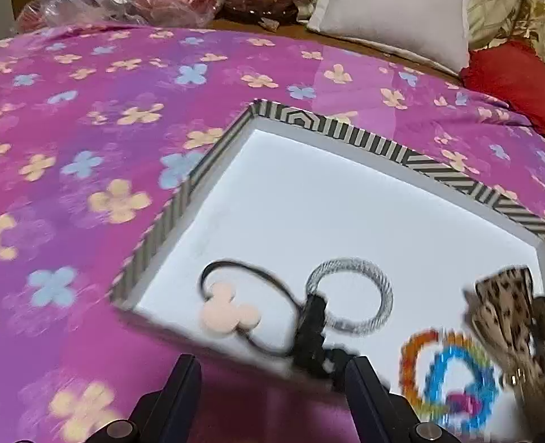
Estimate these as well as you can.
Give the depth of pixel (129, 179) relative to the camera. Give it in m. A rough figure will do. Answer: approx. 0.26 meters
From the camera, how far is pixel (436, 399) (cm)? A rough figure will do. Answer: approx. 18 centimeters
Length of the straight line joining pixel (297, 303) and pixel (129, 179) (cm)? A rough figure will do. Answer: approx. 17 centimeters
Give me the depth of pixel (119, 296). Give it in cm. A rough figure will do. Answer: approx. 17 centimeters
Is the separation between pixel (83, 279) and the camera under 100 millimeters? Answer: no
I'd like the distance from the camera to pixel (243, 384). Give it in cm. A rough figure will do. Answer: approx. 18 centimeters
